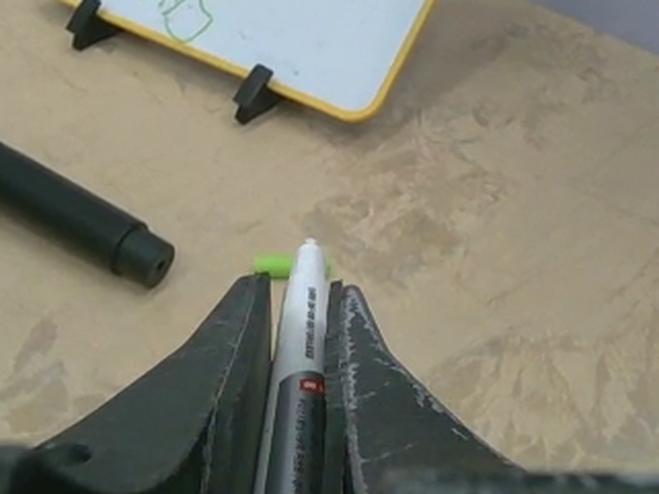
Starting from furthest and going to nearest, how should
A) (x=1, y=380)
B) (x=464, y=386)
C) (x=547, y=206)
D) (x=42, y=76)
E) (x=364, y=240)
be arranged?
1. (x=42, y=76)
2. (x=547, y=206)
3. (x=364, y=240)
4. (x=464, y=386)
5. (x=1, y=380)

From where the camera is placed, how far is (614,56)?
2.190ft

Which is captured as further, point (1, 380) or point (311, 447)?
point (1, 380)

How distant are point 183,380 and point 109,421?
0.045ft

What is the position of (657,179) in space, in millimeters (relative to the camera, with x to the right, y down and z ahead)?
(227, -47, 546)

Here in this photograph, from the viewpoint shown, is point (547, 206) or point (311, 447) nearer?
point (311, 447)

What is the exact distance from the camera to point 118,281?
426mm

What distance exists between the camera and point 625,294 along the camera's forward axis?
18.14 inches

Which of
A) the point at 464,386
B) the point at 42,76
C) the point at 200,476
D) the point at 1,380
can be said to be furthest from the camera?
the point at 42,76

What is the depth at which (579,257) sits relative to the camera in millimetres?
480

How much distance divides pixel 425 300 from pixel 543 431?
0.305 ft

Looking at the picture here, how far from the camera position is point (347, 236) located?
470 millimetres

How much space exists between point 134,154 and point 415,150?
0.606 ft

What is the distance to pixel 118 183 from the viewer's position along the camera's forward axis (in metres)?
0.482

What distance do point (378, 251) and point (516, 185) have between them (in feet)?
0.388

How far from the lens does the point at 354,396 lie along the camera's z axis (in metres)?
0.093

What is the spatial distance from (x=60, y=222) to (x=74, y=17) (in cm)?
21.8

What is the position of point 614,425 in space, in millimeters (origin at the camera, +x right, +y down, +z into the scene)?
(139, 86, 395)

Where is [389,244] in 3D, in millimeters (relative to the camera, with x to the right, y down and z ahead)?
(35, -2, 470)

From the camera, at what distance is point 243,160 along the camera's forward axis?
0.509m

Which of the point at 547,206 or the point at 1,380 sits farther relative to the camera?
the point at 547,206

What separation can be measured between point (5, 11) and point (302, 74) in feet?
0.852

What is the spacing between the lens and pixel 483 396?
0.400m
